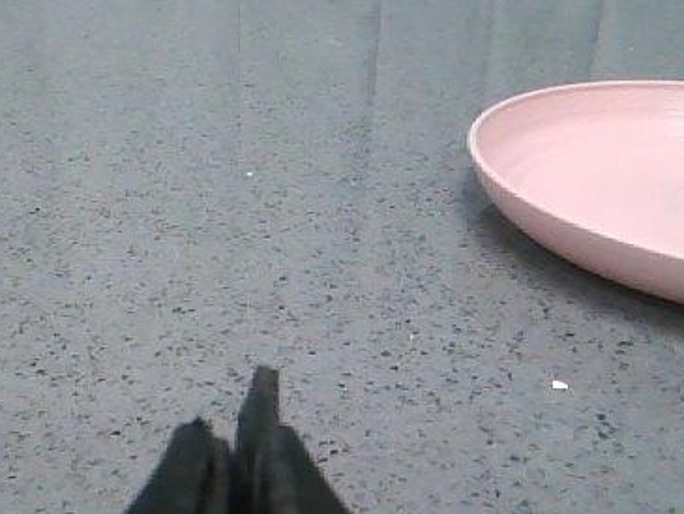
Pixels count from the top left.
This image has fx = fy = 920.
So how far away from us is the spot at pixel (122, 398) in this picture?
Depth: 24.3 centimetres.
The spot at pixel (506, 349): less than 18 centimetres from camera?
No.
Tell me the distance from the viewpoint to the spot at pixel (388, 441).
The camera is 23.5 centimetres from the spot at pixel (388, 441).
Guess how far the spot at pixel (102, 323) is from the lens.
Roughly 27.7 centimetres.
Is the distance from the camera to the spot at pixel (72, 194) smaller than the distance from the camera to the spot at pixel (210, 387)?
No.
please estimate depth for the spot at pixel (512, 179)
Approximately 37.7 centimetres.
